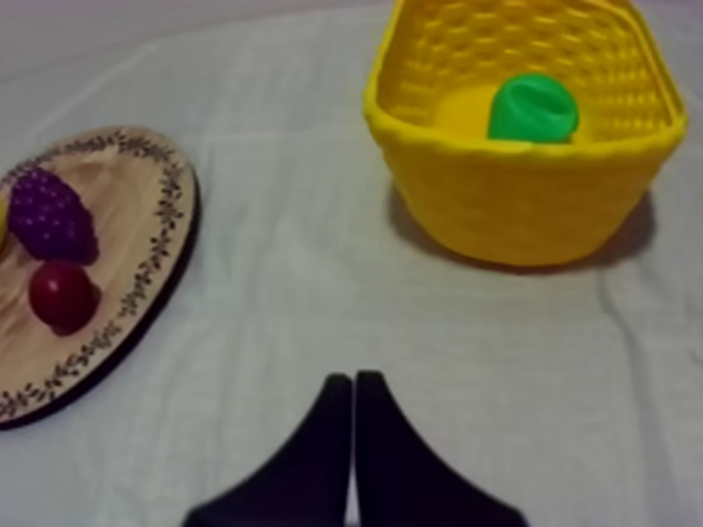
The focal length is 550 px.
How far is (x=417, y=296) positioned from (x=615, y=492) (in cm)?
16.2

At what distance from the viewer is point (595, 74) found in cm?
37.3

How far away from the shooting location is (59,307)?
0.322 meters

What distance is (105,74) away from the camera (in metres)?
0.571

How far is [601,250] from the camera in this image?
12.85 inches

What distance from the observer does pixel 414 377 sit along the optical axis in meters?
0.294

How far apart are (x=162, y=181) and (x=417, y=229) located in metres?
0.205

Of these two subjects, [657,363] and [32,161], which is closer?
[657,363]

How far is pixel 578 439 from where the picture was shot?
0.256 meters

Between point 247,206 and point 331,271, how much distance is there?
0.298ft

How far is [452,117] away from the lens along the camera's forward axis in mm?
418

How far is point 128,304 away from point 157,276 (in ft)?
0.090

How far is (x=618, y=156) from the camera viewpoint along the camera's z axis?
231 mm

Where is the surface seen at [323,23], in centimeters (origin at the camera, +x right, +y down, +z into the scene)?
(-3.2, -26.3, 55.4)

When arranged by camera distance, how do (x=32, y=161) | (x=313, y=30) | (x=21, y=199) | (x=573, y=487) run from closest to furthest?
(x=573, y=487)
(x=21, y=199)
(x=32, y=161)
(x=313, y=30)

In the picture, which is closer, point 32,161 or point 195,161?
point 195,161

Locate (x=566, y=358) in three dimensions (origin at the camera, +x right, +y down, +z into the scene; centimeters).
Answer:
(12.0, 5.3, 28.5)

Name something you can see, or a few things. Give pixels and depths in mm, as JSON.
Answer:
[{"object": "pear", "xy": [533, 110], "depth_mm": 340}, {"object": "yellow basket", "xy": [518, 203], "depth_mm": 270}]
